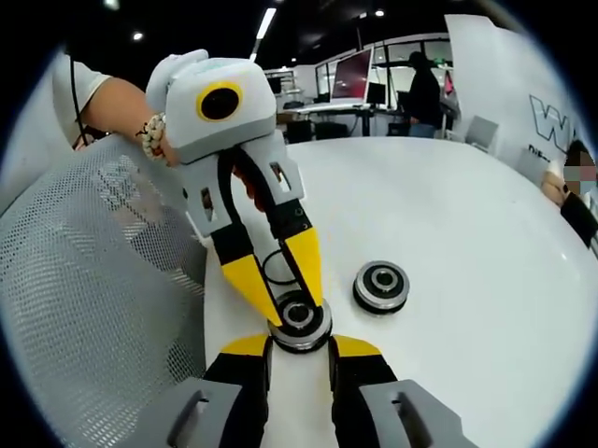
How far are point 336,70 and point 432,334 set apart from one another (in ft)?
3.334

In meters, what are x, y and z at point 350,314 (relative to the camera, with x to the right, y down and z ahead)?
(0.037, 0.056, 0.135)

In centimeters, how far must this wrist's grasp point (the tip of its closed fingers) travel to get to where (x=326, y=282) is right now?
4.5

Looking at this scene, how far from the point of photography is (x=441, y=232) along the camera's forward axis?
0.191 metres

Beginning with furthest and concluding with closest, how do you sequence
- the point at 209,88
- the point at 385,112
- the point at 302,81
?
the point at 302,81, the point at 385,112, the point at 209,88

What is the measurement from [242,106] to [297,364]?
16.9 centimetres

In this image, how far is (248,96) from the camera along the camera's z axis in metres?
0.097

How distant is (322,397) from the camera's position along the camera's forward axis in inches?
3.57

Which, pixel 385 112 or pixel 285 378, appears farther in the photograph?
pixel 385 112

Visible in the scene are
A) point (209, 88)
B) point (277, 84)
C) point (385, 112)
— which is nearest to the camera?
point (209, 88)

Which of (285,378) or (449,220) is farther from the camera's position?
(449,220)

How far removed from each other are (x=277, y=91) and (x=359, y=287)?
3434 millimetres

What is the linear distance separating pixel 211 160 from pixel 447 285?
21.9 cm

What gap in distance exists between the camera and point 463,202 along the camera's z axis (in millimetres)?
240

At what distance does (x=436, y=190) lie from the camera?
27.0 cm

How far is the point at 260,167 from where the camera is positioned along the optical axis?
5.16 inches

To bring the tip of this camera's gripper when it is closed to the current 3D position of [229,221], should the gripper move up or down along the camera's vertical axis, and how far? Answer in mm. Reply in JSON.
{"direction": "up", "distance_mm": 72}

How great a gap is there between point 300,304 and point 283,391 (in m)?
0.061

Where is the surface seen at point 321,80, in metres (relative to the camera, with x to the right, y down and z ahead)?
(0.510, -3.888, 3.719)

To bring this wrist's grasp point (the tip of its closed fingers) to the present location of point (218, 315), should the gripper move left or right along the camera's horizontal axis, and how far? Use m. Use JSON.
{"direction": "left", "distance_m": 0.071}

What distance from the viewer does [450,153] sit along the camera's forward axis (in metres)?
0.470

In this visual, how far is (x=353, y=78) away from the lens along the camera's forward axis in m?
0.546

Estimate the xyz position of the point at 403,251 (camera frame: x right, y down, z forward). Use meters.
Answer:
(0.101, 0.014, 0.177)

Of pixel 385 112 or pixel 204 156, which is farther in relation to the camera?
pixel 385 112

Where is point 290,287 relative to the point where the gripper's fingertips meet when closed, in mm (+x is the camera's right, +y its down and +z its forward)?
(-13, -21, 33)

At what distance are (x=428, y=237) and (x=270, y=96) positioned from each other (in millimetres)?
204

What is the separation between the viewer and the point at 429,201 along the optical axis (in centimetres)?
24.5
